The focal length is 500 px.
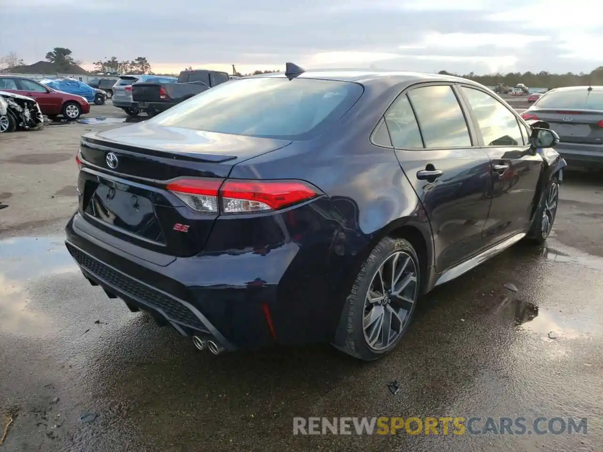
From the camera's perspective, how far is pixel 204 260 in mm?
2297

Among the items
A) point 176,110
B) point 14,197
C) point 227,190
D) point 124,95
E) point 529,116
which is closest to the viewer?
point 227,190

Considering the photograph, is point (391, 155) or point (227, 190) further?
point (391, 155)

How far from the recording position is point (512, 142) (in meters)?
4.14

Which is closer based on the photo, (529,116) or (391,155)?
(391,155)

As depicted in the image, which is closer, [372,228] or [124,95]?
[372,228]

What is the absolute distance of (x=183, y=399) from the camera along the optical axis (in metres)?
2.61

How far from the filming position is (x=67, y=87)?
26453mm

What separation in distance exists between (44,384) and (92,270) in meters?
0.66

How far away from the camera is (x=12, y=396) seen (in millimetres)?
2605

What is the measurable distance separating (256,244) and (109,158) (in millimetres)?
975

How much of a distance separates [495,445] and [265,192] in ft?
5.26

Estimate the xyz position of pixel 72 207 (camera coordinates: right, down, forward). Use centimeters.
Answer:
(-284, -23, 619)

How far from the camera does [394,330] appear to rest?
3.06 meters

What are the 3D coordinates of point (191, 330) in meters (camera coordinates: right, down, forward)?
(-0.53, 0.50, 2.40)

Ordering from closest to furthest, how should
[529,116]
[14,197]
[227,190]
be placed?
1. [227,190]
2. [14,197]
3. [529,116]

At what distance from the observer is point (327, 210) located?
2.39 meters

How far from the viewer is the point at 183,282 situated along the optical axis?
230 cm

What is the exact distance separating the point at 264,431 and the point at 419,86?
231cm

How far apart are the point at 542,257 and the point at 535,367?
2.18 m

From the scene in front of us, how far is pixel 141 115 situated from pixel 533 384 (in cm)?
2125

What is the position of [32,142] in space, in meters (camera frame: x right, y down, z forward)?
(-6.52, -2.03, 12.11)

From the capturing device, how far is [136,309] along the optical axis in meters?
2.72
